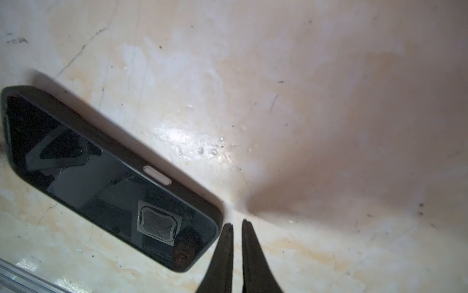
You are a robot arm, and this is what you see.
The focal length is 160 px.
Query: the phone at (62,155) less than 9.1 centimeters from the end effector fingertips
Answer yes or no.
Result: no
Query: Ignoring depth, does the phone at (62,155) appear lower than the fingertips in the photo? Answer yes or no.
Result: no
